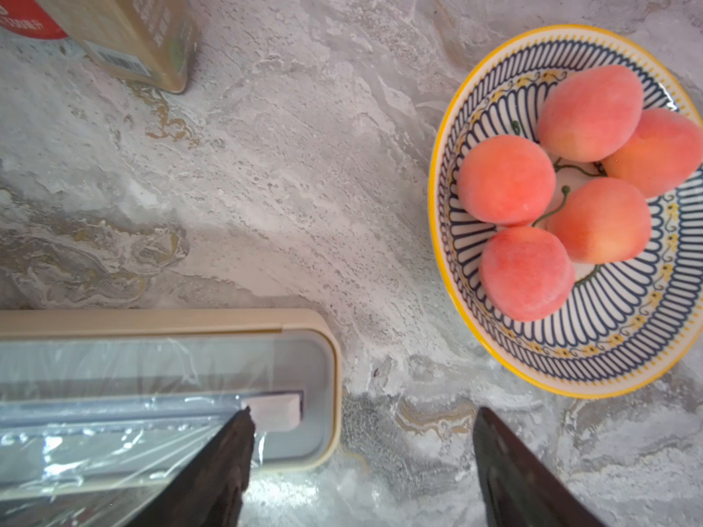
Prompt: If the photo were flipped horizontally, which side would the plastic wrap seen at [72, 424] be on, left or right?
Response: right

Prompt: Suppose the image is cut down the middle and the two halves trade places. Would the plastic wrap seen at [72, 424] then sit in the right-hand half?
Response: yes

